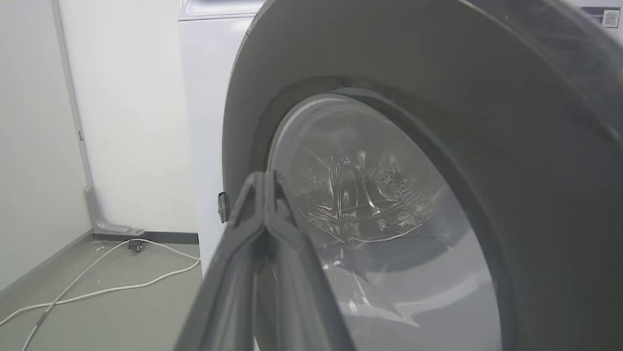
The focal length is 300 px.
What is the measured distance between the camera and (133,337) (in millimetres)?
773

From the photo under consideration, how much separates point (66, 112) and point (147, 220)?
0.504 m

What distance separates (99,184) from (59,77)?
423 millimetres

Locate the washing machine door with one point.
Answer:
(380, 70)

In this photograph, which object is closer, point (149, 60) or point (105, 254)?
point (149, 60)

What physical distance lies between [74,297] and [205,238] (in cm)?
74.2

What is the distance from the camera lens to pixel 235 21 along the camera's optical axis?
409 millimetres

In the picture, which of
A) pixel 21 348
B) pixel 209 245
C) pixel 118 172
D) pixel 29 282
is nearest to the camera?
pixel 209 245

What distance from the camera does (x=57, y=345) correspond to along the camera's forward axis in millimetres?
725

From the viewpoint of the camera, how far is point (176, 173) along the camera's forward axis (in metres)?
1.097

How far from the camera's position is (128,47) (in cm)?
93.8

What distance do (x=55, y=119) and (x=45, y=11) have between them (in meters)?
0.357

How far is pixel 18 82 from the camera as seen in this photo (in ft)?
2.583

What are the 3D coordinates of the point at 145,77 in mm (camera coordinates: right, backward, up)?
(-576, -972, 340)

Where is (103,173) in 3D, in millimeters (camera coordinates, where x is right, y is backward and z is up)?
(-823, -1105, 4)

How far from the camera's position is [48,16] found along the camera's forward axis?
865 millimetres

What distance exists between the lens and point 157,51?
3.085 ft

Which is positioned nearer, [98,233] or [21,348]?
[21,348]
